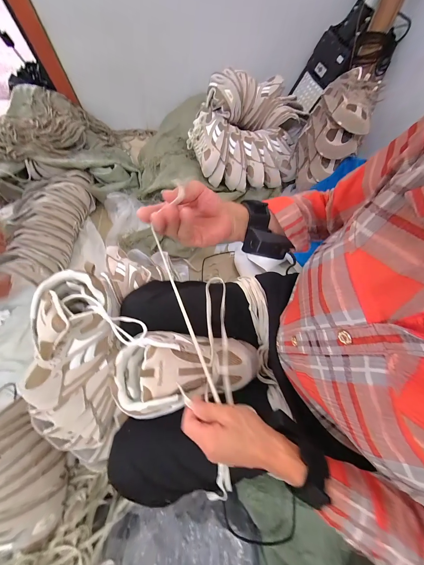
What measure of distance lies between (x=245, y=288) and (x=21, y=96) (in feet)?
4.539

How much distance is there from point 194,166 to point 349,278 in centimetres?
76.8

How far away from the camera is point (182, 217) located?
19.7cm

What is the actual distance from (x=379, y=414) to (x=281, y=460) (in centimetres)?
13.1

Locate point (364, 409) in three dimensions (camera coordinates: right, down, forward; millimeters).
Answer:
(128, 104, 189)

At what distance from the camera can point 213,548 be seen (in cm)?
50.9

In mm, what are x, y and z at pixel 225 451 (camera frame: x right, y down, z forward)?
(15, 188, 258)

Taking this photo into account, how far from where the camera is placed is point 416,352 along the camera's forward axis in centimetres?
16.3

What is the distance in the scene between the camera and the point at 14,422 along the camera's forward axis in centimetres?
55.9

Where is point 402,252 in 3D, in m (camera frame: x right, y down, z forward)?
(0.150, -0.026, 0.166)

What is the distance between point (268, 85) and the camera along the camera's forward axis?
0.742 m

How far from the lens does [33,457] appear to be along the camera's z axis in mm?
563

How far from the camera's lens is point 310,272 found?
24.7 centimetres

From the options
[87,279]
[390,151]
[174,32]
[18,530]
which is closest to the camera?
[390,151]

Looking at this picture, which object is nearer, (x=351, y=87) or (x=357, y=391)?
(x=357, y=391)

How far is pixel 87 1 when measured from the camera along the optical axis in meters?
0.832

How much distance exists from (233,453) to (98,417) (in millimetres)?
308

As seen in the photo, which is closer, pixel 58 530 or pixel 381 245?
pixel 381 245

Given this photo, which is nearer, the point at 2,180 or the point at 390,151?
the point at 390,151

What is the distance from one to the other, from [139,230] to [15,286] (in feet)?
1.670

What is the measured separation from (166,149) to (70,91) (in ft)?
2.146

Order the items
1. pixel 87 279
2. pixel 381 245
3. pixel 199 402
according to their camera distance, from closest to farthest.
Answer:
pixel 381 245
pixel 199 402
pixel 87 279

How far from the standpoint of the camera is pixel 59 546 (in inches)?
20.88
